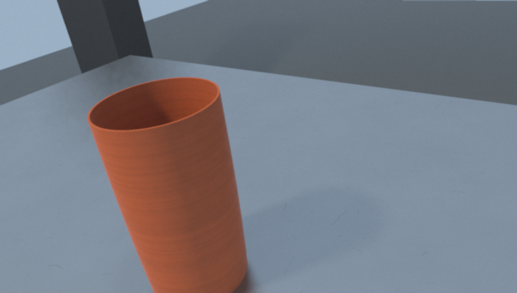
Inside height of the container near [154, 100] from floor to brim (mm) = 122
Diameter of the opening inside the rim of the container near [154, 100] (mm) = 70
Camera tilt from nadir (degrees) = 62
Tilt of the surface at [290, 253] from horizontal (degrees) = 0
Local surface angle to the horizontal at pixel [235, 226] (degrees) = 88
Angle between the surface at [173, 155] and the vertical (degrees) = 0
